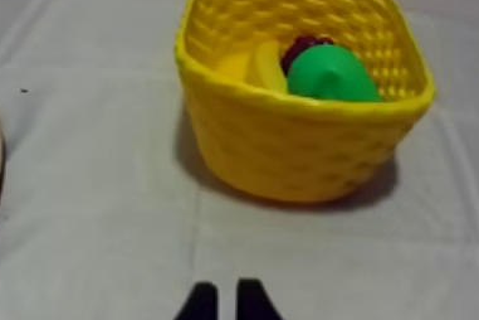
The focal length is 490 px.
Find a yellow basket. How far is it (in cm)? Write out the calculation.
Position in the image: (296, 148)
Opposite edges: (176, 47), (419, 119)
Size in the image = √((419 − 176)² + (119 − 47)²) = 253 px
Actual size ≈ 16.2 cm
Depth = focal length × actual size / size in the image = 490 × 16.2 / 253 = 31.4 cm
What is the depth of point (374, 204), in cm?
37.3
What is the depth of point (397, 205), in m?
0.38
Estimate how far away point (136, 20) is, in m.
0.52
